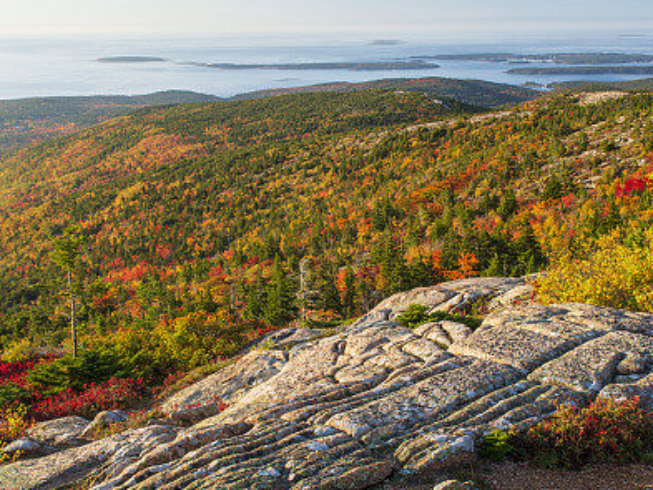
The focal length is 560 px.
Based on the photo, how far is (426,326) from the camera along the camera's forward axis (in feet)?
73.3

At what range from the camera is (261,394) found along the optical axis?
2029 cm

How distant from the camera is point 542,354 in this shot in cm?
1683

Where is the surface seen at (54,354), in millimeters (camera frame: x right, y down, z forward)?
(-20464, 8523, 43049)

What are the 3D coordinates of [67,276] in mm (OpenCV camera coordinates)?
(-18180, 2461, 40651)

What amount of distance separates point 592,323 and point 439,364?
6.00 meters

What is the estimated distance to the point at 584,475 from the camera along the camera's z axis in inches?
494

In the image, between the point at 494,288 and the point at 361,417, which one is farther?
the point at 494,288

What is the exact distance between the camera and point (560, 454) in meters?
13.2

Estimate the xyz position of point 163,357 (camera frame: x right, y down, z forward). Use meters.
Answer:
(-10.26, 7.37, 35.80)

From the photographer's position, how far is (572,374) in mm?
15503

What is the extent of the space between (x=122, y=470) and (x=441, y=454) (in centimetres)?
817

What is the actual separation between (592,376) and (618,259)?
15.5m

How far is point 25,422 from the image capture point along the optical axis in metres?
24.6

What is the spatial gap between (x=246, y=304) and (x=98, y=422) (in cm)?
4908

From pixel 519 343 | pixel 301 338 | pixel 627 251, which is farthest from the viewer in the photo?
pixel 301 338

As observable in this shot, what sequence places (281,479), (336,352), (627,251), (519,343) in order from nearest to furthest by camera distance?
(281,479) → (519,343) → (336,352) → (627,251)

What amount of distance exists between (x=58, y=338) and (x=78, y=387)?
39.6 m

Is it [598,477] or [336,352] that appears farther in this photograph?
[336,352]

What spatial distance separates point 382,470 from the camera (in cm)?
1223

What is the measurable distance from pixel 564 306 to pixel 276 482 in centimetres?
1449

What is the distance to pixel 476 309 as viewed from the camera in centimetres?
3392

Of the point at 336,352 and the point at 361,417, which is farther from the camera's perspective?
the point at 336,352
